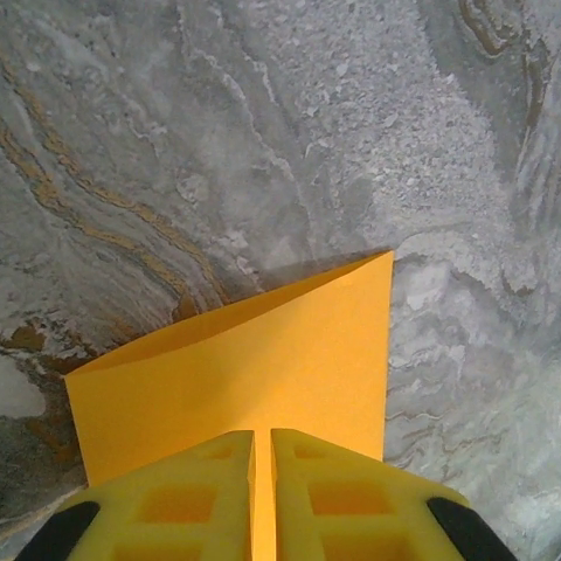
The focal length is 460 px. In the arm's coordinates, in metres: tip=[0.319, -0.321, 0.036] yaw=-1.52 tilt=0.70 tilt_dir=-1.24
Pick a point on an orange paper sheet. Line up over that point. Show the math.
Orange paper sheet: pixel (290, 357)
Spot straight below the gripper: (213, 417)
Offset right in the image ~ 0.023 m
Offset up in the image ~ 0.009 m
Image right, in the arm's axes = (cos(yaw), sin(yaw)) = (cos(-1.52), sin(-1.52)) = (0.051, -0.999)
Image up, in the arm's axes = (-sin(yaw), cos(yaw)) = (0.999, 0.051)
Move = offset right * image right + offset up * image up = 0.023 * (0.051, -0.999) + 0.009 * (0.999, 0.051) = (0.010, -0.023) m
New position = tip + move = (0.319, -0.321) + (0.010, -0.023) = (0.329, -0.344) m
Length of the move = sqrt(0.010**2 + (-0.023)**2) = 0.025 m
Lined up to begin with (within 0.02 m)? 0.025 >= 0.02, so no
